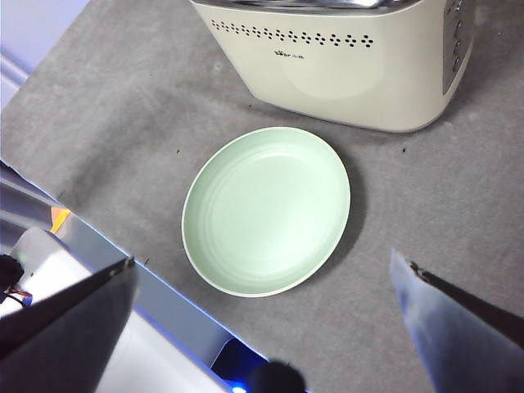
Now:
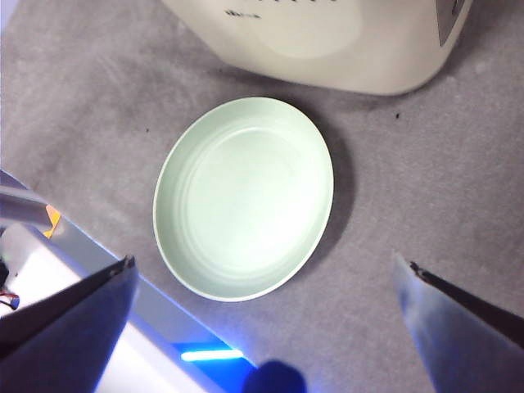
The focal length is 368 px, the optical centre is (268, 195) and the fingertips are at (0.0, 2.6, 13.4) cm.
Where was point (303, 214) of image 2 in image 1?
[320, 227]
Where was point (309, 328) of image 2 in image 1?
[321, 326]
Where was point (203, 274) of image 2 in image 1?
[224, 274]
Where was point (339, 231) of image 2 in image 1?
[351, 242]
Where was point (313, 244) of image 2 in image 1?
[328, 251]
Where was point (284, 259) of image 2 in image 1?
[301, 263]
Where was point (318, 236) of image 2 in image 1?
[333, 245]
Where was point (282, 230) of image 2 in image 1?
[300, 239]
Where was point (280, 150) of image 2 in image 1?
[301, 172]
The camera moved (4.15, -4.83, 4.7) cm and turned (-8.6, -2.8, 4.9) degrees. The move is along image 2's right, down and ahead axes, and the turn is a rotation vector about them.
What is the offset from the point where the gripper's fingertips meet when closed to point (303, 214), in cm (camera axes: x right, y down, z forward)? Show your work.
In image 1: (320, 227)
Lens distortion: small
Corrected for the turn = (320, 227) rotated by (8.6, 2.8, -4.9) degrees = (339, 166)
Parallax in y = 166 - 214 = -48 px
Pixels from centre = 166 - 195 = -29 px
Depth = (focal length * move down - pixels from centre * move ahead) / parallax = (368 * (-4.83) - (-29) * 4.7) / (-48) = (-1777.44 - (-136.3)) / (-48) = -1641.14 / (-48) = 34.2 cm
Right of the camera = (x - centre x) * depth / focal length = (303 - 268) * 34.2 / 368 = 3.3 cm
Down from the camera = (y - centre y) * depth / focal length = (214 - 195) * 34.2 / 368 = 1.8 cm
Offset = (right, down, depth) - fingertips = (3.3, 1.8, 34.2) - (0.0, 2.6, 13.4) = (3.3, -0.8, 20.8) cm
Is that point where the fingertips would close? no
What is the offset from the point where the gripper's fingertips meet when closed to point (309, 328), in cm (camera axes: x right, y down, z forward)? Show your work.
In image 1: (321, 326)
Lens distortion: small
Corrected for the turn = (321, 326) rotated by (8.6, 2.8, -4.9) degrees = (345, 262)
Parallax in y = 262 - 328 = -66 px
Pixels from centre = 262 - 195 = 67 px
Depth = (focal length * move down - pixels from centre * move ahead) / parallax = (368 * (-4.83) - 67 * 4.7) / (-66) = (-1777.44 - 314.9) / (-66) = -2092.34 / (-66) = 31.7 cm
Right of the camera = (x - centre x) * depth / focal length = (309 - 268) * 31.7 / 368 = 3.5 cm
Down from the camera = (y - centre y) * depth / focal length = (328 - 195) * 31.7 / 368 = 11.5 cm
Offset = (right, down, depth) - fingertips = (3.5, 11.5, 31.7) - (0.0, 2.6, 13.4) = (3.5, 8.9, 18.3) cm
Is that point where the fingertips would close? no
